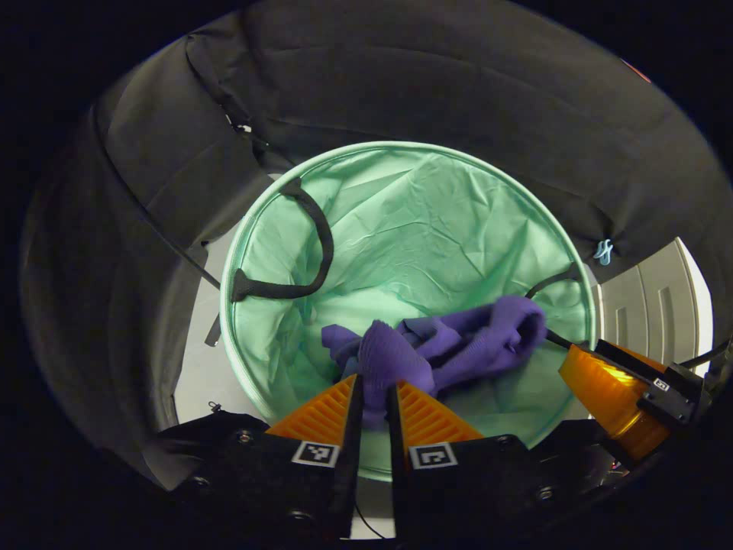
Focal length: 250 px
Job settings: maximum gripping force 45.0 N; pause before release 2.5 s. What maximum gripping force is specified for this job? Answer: 45.0 N
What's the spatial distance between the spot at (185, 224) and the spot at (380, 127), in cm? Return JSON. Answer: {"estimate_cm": 62.4}
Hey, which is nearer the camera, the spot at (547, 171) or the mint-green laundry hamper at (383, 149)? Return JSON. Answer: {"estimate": "mint-green laundry hamper at (383, 149)"}
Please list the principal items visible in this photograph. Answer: Visible are a mint-green fabric basket with black handles, a purple cloth item, orange gripper fingers, and black fabric around the scene.
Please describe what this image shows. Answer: The image shows a wrist-level view of a gripper with orange fingers positioned at a purple piece of fabric in an open, round, light-green container, with another orange gripper finger visible at the right.
